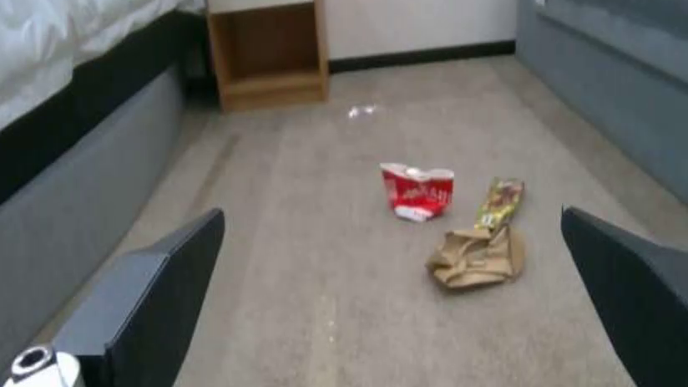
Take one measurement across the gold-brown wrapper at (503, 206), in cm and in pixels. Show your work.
Actual span ≈ 6.8 cm
Edges: (486, 198), (514, 212)
Span in pixels = √((514 − 486)² + (212 − 198)²) = 31 px
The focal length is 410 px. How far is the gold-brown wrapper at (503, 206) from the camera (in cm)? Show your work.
Distance from the camera = focal length × actual span ÷ span in pixels = 410 × 6.8 ÷ 31 = 89.9 cm
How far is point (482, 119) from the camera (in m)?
1.29
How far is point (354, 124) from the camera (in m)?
1.35
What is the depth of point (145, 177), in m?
1.07
